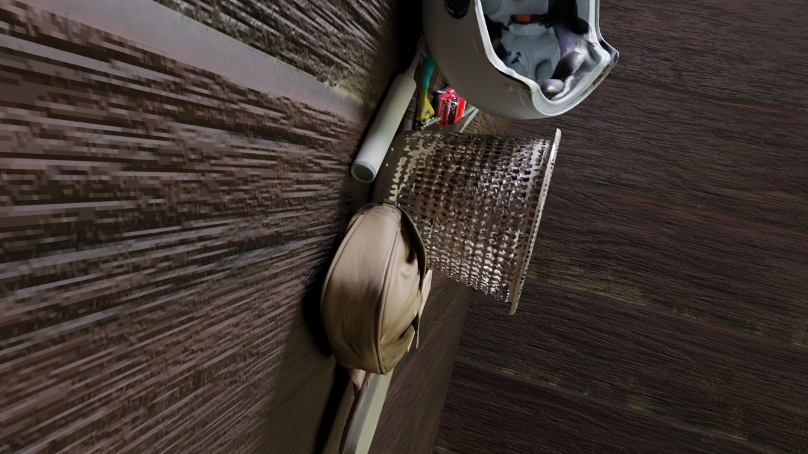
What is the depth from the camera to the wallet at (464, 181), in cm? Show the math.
Opposite edges: (460, 138), (460, 214)
True span parallel to the image plane ~ 13.7 cm
Span in pixels = 214 - 138 = 76 px
Focal length ~ 580 px
Distance = focal length * true span / span in pixels = 580 * 13.7 / 76 = 104.6 cm
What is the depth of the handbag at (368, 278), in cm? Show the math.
Opposite edges: (387, 202), (361, 370)
True span parallel to the image plane ~ 18.0 cm
Span in pixels = sqrt((387 - 361)**2 + (370 - 202)**2) = 170 px
Distance = focal length * true span / span in pixels = 580 * 18.0 / 170 = 61.4 cm
